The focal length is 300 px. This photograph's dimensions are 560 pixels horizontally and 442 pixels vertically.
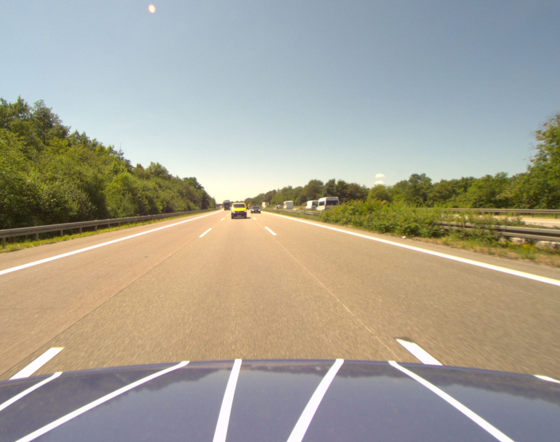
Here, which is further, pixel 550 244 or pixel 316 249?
pixel 316 249

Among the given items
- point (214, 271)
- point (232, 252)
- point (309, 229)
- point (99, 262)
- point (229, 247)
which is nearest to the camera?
point (214, 271)

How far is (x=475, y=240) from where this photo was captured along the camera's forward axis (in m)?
11.4

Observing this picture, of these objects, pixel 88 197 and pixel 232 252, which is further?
pixel 88 197

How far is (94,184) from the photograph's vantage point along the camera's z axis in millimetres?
26773

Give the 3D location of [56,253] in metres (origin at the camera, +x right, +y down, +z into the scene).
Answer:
(-8.44, 1.26, 10.27)

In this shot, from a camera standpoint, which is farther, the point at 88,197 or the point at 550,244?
the point at 88,197

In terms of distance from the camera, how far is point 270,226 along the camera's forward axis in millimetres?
22189

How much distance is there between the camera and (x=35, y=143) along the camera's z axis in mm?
33377

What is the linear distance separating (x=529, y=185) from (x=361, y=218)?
27.2m

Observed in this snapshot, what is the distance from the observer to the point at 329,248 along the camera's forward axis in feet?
36.6

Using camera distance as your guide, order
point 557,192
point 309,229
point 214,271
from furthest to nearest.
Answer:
point 557,192
point 309,229
point 214,271

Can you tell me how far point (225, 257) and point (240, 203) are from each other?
27.5 metres

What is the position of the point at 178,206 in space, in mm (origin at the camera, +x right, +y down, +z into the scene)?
(-22853, -3145, 63569)

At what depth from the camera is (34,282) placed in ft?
20.6

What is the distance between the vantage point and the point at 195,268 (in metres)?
7.83

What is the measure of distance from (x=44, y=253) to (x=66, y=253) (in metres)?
0.83

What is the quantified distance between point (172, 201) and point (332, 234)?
51020mm

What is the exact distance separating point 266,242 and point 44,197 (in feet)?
57.5

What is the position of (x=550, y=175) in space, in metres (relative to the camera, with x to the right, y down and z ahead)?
(26.98, -4.68, 34.58)

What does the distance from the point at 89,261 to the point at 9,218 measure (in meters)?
14.7

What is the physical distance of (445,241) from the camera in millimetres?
12539

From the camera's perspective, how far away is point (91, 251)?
36.6 ft
